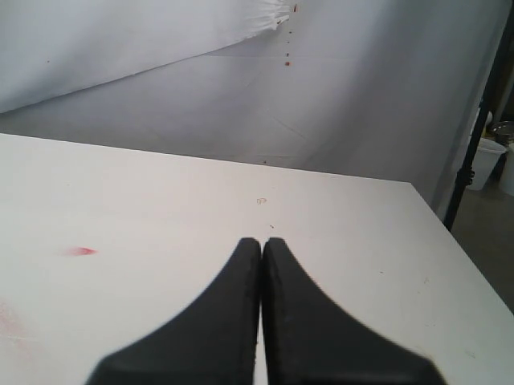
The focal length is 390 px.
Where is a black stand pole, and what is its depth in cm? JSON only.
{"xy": [464, 176], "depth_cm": 99.0}
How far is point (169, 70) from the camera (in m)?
0.921
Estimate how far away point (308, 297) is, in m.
0.082
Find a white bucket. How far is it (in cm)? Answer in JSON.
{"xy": [490, 150], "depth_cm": 248.4}
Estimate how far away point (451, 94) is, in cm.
96.3
